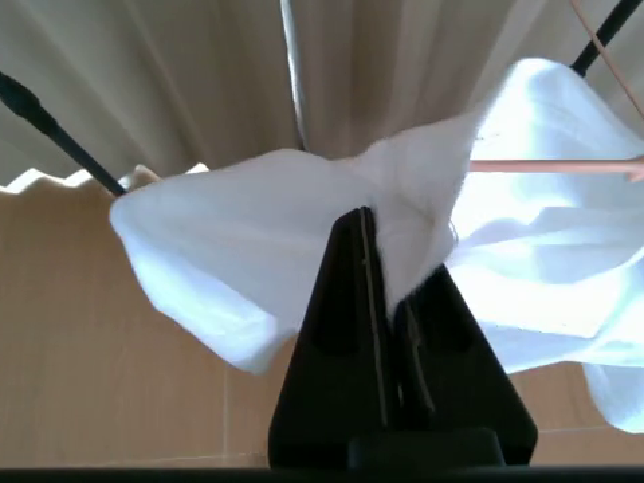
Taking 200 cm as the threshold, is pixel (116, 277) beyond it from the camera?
nope

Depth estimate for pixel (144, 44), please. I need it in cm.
That's 84.7 cm.

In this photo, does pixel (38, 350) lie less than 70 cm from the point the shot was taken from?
nope

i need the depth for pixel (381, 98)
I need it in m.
I'd estimate 1.011 m.

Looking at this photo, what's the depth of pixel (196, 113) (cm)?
106.2 cm or so.

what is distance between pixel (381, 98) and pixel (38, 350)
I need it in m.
It's about 1.187 m.

